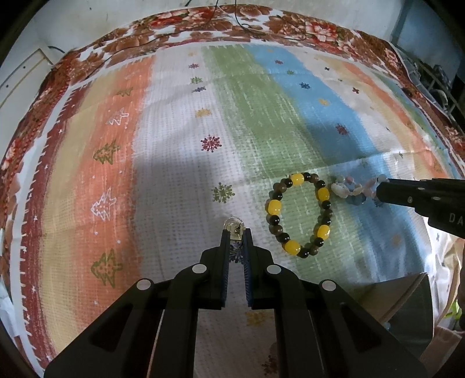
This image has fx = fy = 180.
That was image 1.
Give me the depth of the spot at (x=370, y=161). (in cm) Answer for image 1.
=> 20 cm
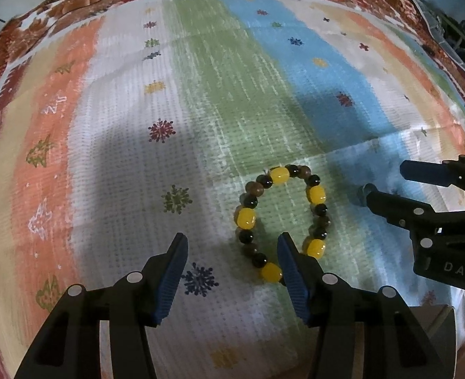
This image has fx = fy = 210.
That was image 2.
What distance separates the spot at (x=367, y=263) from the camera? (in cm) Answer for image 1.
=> 14 cm
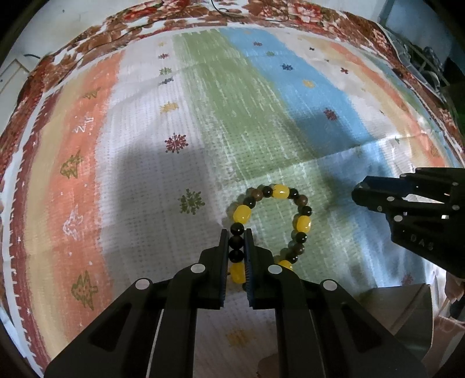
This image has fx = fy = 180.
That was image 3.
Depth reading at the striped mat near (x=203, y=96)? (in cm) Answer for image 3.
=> 19 cm
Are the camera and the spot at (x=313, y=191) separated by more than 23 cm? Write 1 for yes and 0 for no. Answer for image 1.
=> 0
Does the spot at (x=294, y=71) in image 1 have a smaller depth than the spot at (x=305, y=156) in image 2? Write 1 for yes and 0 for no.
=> 0
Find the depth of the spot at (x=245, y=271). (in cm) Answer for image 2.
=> 13 cm
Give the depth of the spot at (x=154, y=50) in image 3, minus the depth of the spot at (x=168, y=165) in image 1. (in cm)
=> 7 cm
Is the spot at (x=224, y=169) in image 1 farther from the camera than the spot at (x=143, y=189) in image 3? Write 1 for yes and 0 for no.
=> 1
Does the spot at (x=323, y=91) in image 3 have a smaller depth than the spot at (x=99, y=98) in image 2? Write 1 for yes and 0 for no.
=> 0
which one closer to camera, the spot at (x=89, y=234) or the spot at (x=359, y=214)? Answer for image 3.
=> The spot at (x=89, y=234)
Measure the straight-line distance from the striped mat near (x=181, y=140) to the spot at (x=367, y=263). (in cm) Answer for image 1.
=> 25 cm
